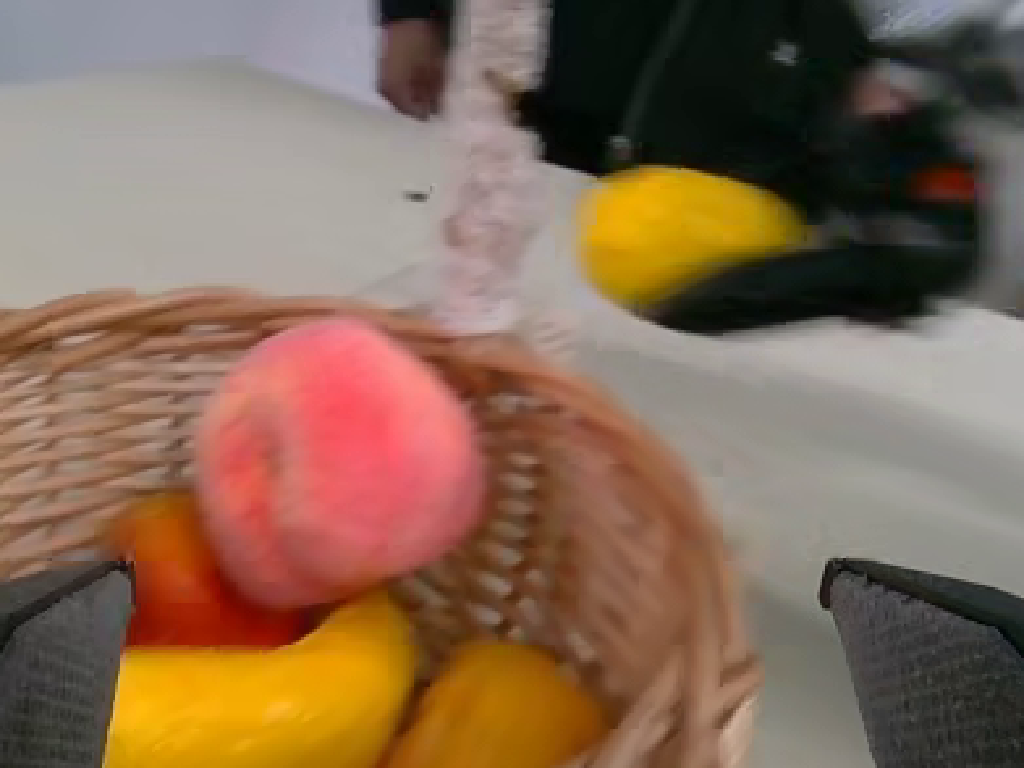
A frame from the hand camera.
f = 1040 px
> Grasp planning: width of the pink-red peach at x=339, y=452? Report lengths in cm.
6 cm
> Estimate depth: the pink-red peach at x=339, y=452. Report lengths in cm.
22 cm
